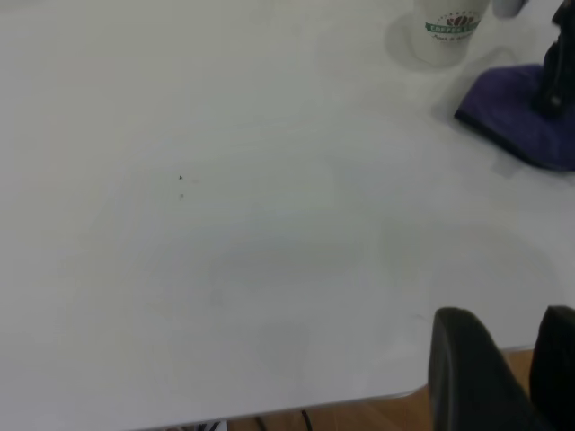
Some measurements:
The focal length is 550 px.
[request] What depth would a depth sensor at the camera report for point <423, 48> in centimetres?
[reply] about 60.1 cm
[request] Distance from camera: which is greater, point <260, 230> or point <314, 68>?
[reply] point <314, 68>
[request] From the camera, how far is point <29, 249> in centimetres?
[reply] about 53.0 cm
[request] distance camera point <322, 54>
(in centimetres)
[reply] about 62.6 cm
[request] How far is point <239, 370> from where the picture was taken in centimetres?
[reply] about 47.3 cm
